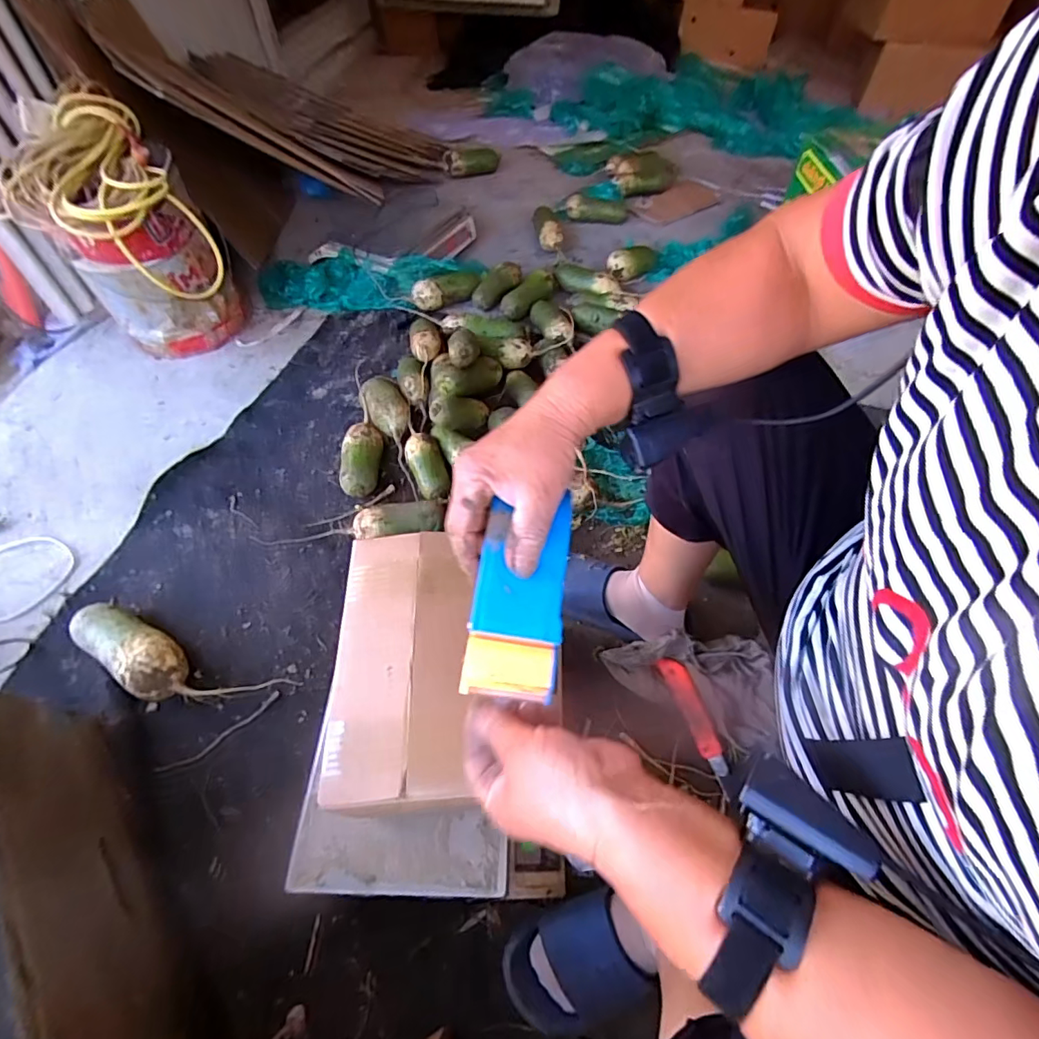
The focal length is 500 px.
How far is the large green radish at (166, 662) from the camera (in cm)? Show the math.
Endpoints: (78, 609), (269, 691)
Physical span ~ 30.4 cm
Span in pixels = sqrt((269 - 78)**2 + (691 - 609)**2) = 208 px
Distance = focal length * physical span / span in pixels = 500 * 30.4 / 208 = 73.1 cm
